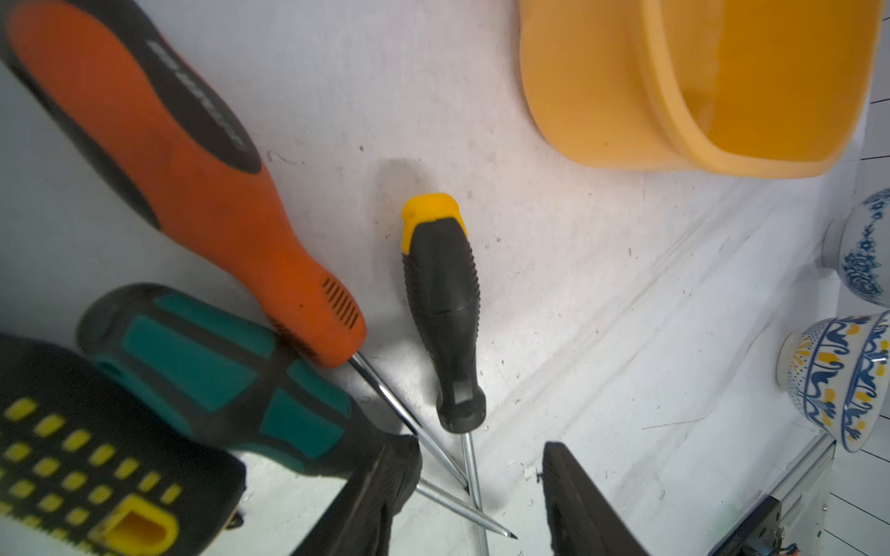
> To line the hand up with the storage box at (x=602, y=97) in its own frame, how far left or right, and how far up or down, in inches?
1.8 inches to the right, 3.6 inches up
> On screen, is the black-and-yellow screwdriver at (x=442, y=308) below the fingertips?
No
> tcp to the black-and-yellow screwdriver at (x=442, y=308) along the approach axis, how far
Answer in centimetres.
2.5 centimetres
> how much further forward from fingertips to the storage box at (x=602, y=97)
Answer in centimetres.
4.9 centimetres
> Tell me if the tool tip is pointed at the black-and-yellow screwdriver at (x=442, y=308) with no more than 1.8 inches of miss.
Yes
